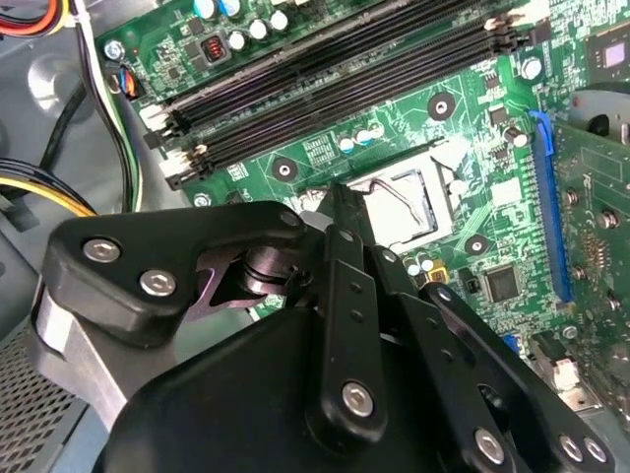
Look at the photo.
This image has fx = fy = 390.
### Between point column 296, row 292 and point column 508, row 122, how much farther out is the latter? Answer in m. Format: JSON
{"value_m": 0.062}

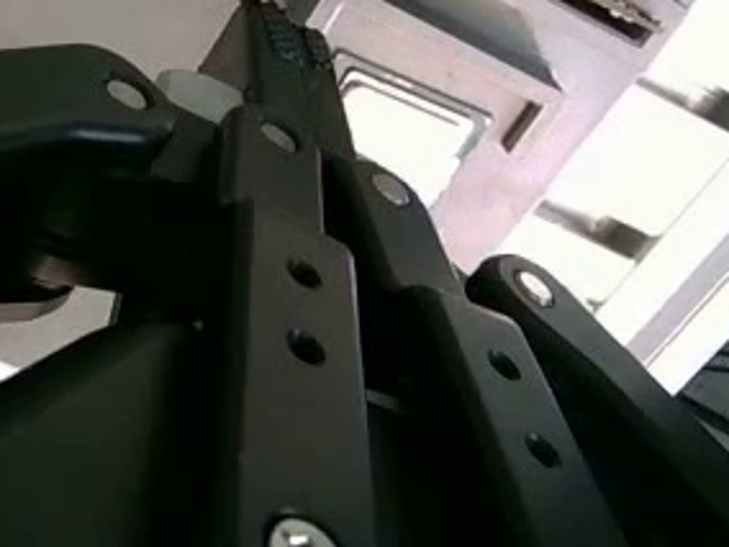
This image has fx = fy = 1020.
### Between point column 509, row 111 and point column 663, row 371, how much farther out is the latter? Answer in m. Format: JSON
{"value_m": 0.071}

